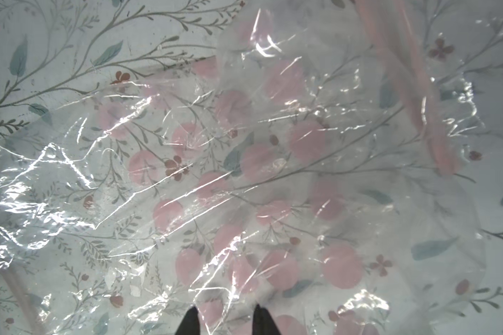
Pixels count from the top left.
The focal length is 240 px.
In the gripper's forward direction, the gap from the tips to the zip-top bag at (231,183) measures 10cm.
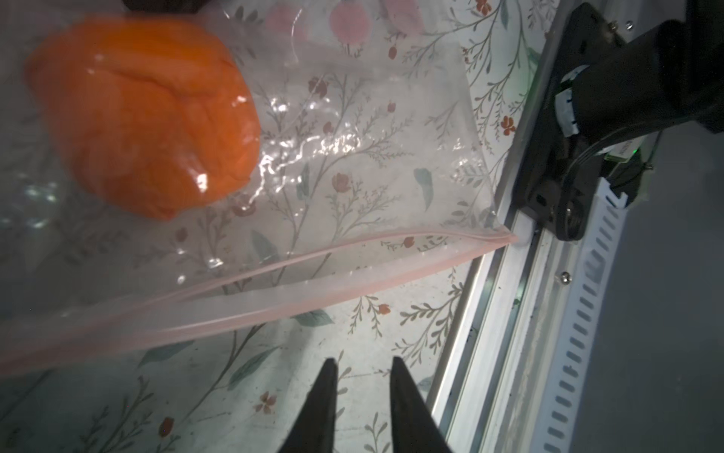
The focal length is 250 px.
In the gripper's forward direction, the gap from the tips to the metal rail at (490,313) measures 8cm.
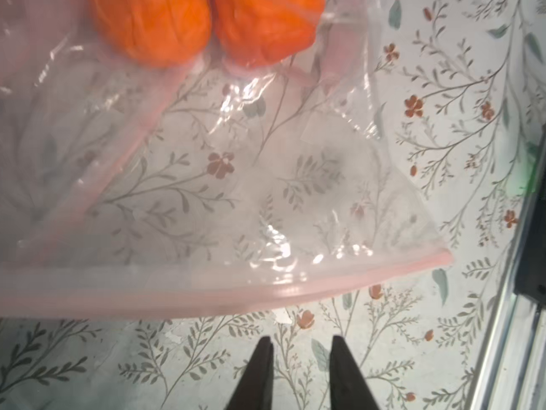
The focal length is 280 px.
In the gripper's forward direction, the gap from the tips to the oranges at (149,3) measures 10cm.
